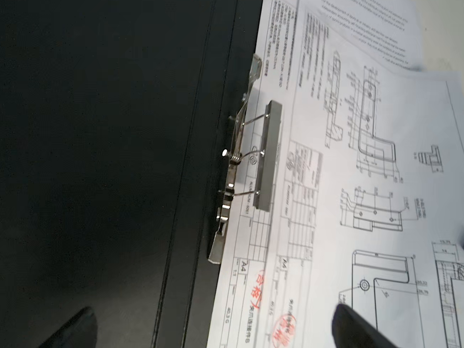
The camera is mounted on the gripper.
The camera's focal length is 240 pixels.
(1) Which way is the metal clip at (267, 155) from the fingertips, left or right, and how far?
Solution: Right: 0.037 m
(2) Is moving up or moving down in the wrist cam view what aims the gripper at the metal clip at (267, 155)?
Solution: Up
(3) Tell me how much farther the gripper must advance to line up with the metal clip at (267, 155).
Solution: 0.082 m
